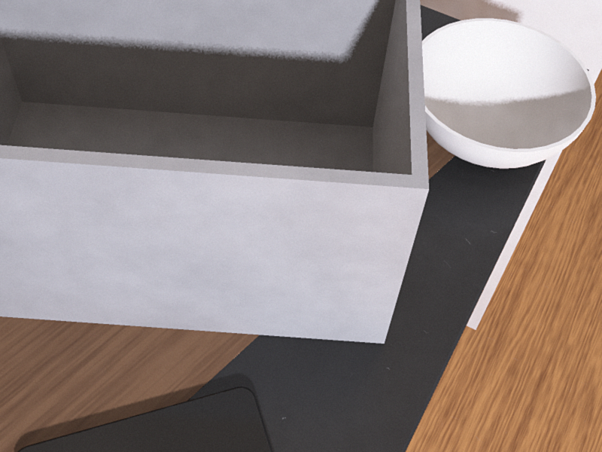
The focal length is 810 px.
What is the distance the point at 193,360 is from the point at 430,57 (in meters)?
0.309

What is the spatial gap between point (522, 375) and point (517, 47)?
33.59 inches

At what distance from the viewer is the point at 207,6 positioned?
559 millimetres

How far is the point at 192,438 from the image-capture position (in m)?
0.491

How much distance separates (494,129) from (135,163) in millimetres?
350

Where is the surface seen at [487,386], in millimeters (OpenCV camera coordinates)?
(317, 272, 1373)

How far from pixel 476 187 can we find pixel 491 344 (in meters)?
0.852

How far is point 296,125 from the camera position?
64.8 cm

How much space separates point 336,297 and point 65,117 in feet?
0.935

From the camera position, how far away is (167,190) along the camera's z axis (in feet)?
1.366

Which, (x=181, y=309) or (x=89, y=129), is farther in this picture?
(x=89, y=129)

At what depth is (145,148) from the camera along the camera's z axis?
2.057 feet

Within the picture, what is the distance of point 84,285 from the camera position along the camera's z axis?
501mm

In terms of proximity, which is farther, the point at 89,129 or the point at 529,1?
the point at 529,1

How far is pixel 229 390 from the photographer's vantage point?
0.510m

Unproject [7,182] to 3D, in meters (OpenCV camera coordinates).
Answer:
(-0.152, -0.022, 0.418)

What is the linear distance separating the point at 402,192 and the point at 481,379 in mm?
1043

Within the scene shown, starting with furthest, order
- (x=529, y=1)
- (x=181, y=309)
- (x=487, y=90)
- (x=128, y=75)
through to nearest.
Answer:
(x=529, y=1), (x=487, y=90), (x=128, y=75), (x=181, y=309)

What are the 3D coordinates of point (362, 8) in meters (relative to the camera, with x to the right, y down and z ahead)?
(0.042, -0.149, 0.554)

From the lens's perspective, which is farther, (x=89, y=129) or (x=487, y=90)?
(x=487, y=90)

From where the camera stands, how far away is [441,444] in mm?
1309

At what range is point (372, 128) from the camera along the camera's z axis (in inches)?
25.59

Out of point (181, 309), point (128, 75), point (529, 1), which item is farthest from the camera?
point (529, 1)
